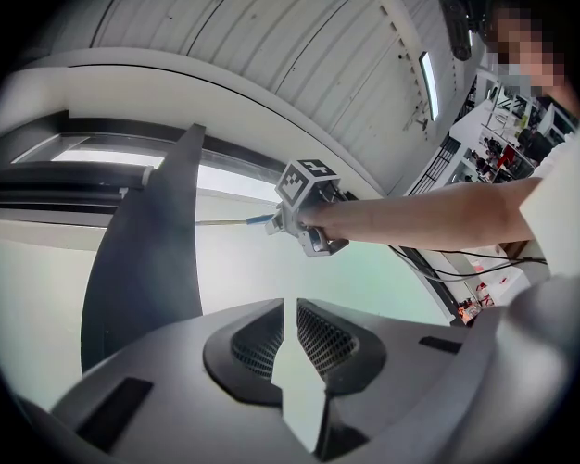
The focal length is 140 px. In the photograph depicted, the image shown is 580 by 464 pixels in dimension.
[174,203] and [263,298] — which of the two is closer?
[174,203]

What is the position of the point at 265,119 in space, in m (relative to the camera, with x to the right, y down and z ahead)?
(-0.157, -0.725, 0.755)

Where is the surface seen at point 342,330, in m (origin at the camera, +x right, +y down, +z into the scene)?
(0.027, 0.051, 0.062)

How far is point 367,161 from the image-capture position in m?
1.889

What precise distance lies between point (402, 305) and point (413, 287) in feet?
1.422

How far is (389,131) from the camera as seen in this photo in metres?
1.573

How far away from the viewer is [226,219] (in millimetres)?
352

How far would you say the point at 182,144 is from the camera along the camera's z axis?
0.292 metres

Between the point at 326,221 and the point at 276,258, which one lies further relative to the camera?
the point at 276,258

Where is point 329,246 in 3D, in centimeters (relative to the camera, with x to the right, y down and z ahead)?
(6.8, 2.6, 23.7)

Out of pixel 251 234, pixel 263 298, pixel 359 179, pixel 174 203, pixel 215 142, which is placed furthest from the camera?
pixel 359 179

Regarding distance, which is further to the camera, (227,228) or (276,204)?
(276,204)

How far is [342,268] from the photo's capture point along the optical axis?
1.528ft

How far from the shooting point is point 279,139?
0.896 meters

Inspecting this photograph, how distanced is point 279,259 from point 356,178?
1680 mm

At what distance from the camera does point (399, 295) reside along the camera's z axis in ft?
1.776

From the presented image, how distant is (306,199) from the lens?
0.222 meters

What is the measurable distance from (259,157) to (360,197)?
1.658 metres

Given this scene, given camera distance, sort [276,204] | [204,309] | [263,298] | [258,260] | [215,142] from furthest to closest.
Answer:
1. [215,142]
2. [276,204]
3. [258,260]
4. [263,298]
5. [204,309]

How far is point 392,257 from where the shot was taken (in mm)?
942

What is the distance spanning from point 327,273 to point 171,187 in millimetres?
417

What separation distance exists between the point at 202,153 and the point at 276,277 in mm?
796

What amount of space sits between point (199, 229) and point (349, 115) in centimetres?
181.2
